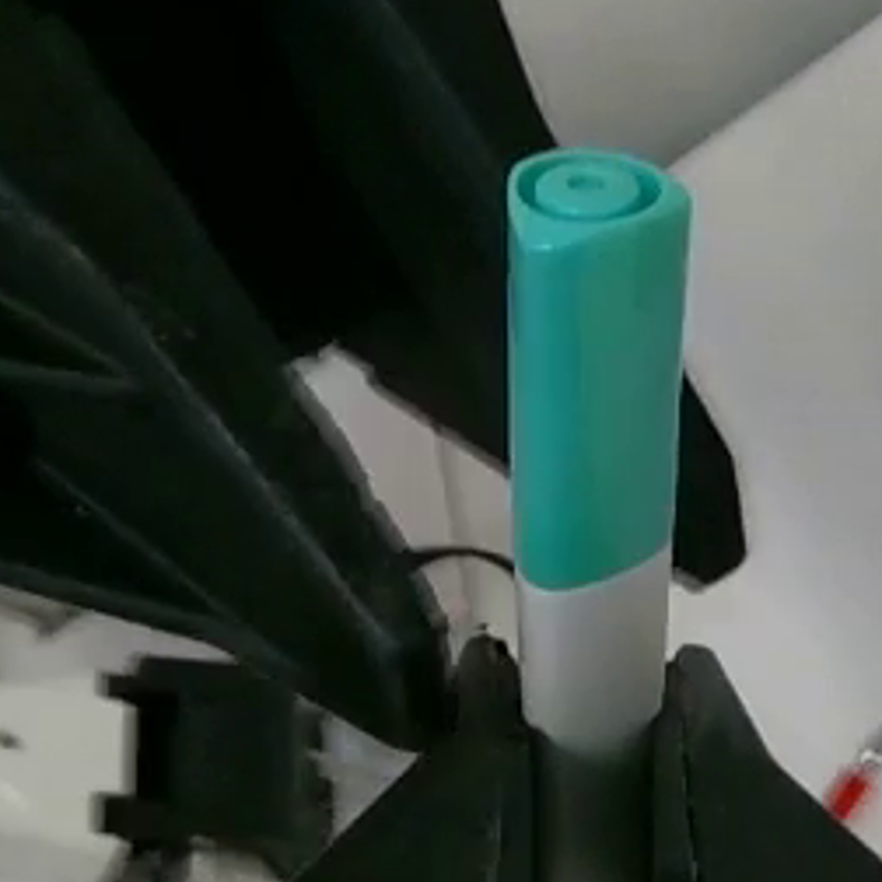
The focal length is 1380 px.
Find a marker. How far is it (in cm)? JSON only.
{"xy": [603, 225], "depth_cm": 8.7}
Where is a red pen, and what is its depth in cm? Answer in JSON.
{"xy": [859, 771], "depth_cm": 48.0}
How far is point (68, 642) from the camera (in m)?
0.78
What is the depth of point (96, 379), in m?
0.12
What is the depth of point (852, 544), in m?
0.52
